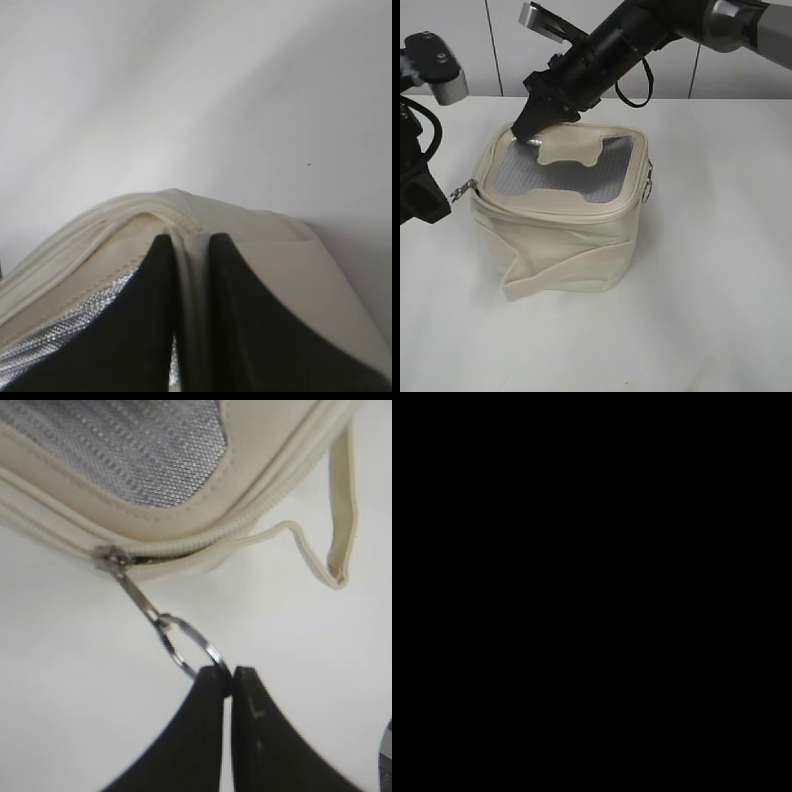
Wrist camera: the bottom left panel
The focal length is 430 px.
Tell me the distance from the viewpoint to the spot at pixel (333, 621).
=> 284 millimetres
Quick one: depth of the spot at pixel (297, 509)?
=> 279 millimetres
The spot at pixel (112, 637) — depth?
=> 286 millimetres
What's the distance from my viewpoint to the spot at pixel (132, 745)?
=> 291 millimetres
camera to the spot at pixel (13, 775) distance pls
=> 293 millimetres
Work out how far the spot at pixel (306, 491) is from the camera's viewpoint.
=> 277 millimetres
